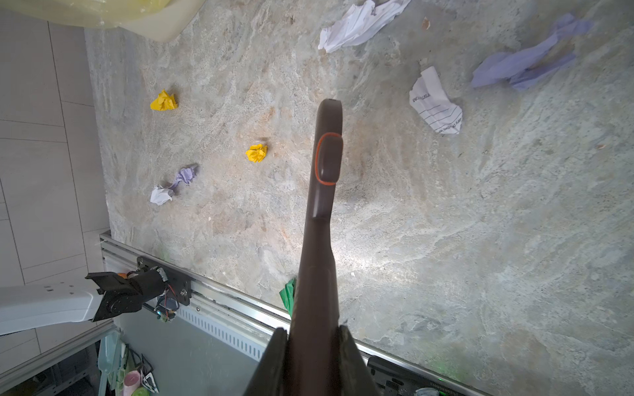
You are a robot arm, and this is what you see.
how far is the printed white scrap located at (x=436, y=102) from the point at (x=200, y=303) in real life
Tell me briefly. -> Close to 561 mm.
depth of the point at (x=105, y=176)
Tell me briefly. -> Somewhere near 615 mm.
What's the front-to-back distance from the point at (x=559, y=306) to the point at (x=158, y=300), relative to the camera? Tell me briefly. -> It's 342 mm deeper.
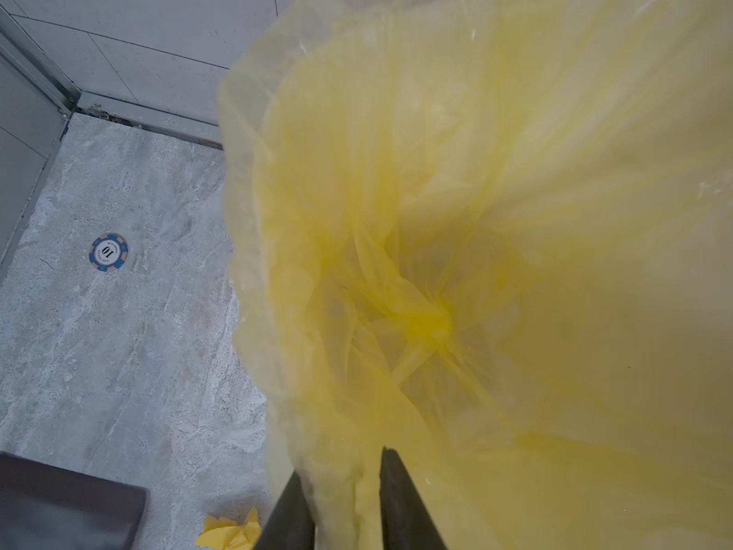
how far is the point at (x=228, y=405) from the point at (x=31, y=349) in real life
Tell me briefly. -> Close to 217 mm.
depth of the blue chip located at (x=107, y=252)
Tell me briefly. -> Somewhere near 325 mm.
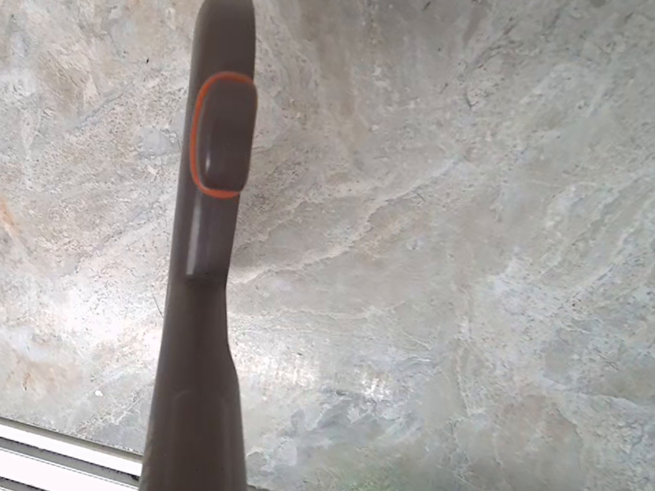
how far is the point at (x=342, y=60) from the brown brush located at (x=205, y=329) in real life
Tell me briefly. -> Close to 214 mm.
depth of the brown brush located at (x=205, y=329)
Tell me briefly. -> Somewhere near 115 mm.
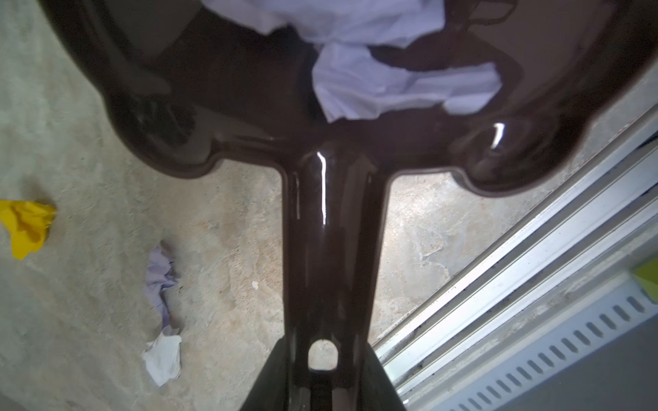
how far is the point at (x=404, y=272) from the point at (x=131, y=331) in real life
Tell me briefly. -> Close to 315 mm.
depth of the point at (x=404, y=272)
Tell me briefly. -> Somewhere near 208 mm.
